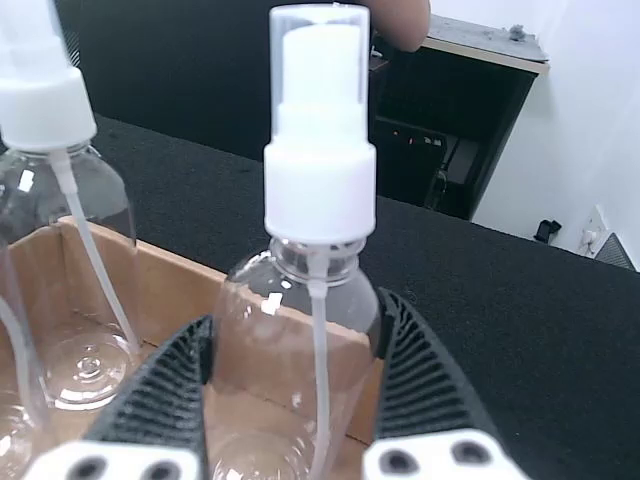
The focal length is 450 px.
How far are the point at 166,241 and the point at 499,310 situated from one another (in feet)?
0.616

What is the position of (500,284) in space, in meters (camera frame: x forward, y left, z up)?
(0.267, -0.109, -0.030)

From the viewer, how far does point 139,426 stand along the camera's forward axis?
83 mm

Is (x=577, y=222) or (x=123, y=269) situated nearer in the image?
(x=123, y=269)

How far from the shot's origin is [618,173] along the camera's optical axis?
42.99 inches

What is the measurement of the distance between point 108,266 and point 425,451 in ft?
0.362

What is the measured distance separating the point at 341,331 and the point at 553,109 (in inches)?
55.59

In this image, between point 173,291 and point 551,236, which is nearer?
point 173,291

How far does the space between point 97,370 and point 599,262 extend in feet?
0.985

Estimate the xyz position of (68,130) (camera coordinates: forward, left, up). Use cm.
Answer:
(11.9, 6.4, 2.7)

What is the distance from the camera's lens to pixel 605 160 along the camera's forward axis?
3.893 feet

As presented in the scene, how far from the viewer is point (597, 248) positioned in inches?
41.66

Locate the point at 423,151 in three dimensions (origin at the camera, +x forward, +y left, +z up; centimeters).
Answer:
(124.0, -29.8, 22.6)

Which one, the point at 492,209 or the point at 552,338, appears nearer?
the point at 552,338

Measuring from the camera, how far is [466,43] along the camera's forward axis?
1.193 m

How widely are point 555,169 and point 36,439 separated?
4.697ft

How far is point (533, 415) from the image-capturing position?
20.0cm

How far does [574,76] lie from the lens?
1.237 meters

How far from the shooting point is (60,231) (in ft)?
0.417

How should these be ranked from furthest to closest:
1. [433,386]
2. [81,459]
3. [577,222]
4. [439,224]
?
1. [577,222]
2. [439,224]
3. [433,386]
4. [81,459]

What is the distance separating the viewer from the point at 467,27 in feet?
4.462

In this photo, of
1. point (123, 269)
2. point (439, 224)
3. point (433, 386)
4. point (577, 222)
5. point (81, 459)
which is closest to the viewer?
point (81, 459)

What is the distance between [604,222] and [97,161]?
1201mm
